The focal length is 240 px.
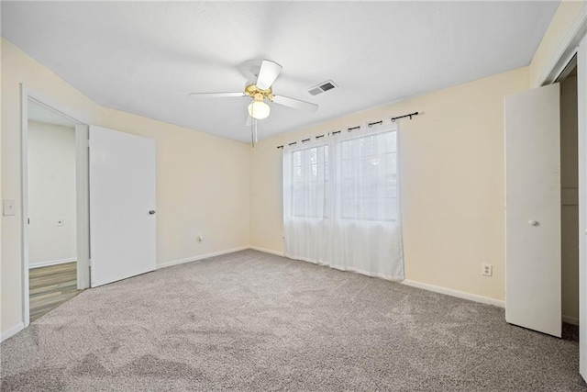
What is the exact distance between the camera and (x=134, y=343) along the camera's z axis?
176cm

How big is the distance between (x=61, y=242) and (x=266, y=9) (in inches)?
192

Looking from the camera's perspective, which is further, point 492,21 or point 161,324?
point 161,324

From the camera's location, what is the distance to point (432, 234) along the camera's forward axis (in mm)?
2783

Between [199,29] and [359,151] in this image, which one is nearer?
[199,29]

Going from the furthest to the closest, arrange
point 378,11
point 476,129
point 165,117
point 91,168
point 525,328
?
point 165,117
point 91,168
point 476,129
point 525,328
point 378,11

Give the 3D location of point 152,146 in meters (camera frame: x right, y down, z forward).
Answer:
(-2.07, -0.73, 3.55)

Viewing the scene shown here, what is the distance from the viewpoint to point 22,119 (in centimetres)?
199

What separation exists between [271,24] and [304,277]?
2.79 meters

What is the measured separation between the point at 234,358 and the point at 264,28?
227cm

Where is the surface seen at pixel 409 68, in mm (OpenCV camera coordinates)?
(1090, -1198, 2264)

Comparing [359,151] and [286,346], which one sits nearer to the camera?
[286,346]

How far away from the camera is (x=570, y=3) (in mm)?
1402

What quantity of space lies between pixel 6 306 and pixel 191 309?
4.34 ft

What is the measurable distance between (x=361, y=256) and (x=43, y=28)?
3.76 meters

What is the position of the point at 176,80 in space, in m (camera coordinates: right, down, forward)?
(-1.18, -1.17, 2.44)

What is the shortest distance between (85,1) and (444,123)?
10.5 ft

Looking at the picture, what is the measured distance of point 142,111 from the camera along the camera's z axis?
3.34 metres

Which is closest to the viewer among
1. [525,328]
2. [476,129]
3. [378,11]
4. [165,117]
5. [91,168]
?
[378,11]

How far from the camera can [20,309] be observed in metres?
1.97

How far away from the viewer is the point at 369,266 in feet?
10.7

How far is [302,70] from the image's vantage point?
226 cm

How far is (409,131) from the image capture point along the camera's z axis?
293 cm
